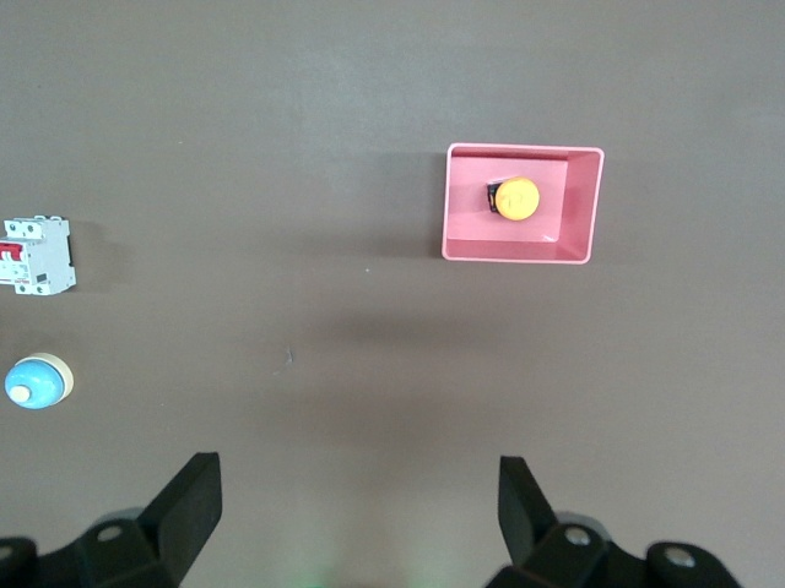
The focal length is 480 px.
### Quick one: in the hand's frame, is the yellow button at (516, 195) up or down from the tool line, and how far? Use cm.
11.9 cm up

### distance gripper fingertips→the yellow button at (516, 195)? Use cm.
32.8 cm

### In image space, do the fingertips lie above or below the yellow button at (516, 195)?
below

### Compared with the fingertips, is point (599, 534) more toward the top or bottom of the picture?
bottom

